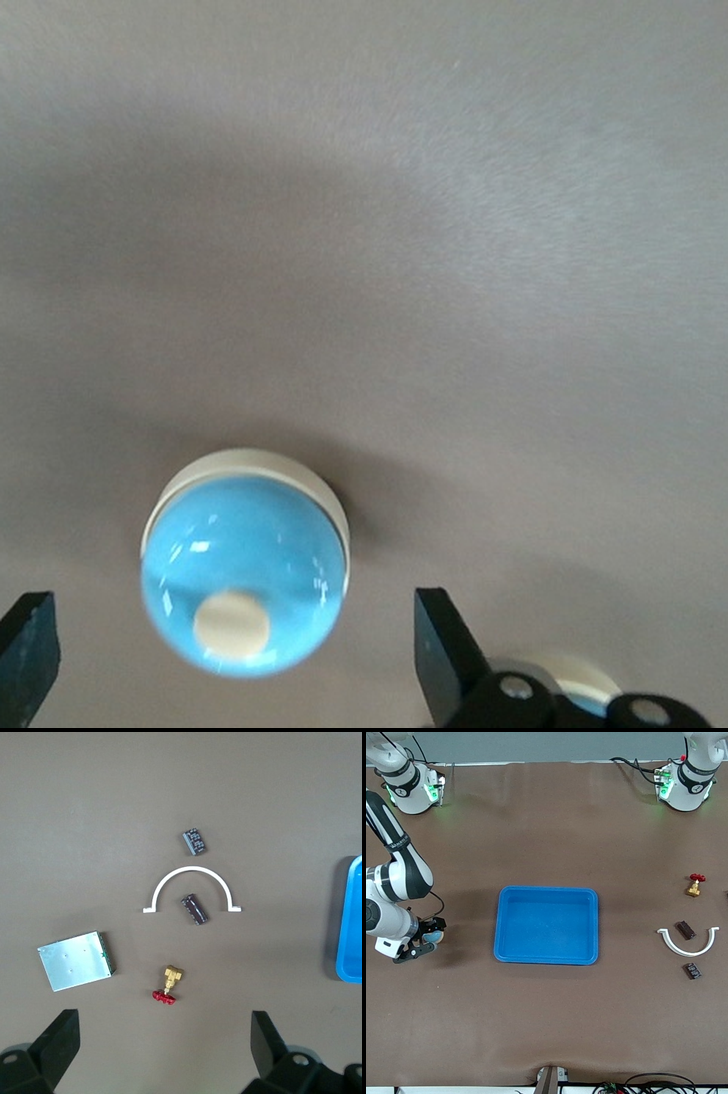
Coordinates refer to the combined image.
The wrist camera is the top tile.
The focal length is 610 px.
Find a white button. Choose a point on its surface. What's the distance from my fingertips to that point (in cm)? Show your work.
Where the fingertips would meet: at (235, 600), depth ~ 16.4 cm
White button: at (234, 620), depth ~ 15.0 cm
Ahead = object depth - fingertip depth = 15.0 - 16.4 = -1.4 cm
Right of the fingertips ~ 0.1 cm
Down from the fingertips ~ 0.0 cm
Distance = sqrt(ahead**2 + right**2 + down**2) = sqrt((-1.4)**2 + 0.1**2 + 0.0**2) = 1.4 cm
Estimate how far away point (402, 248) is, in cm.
16.2
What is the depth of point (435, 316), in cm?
16.7
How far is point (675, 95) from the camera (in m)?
0.147
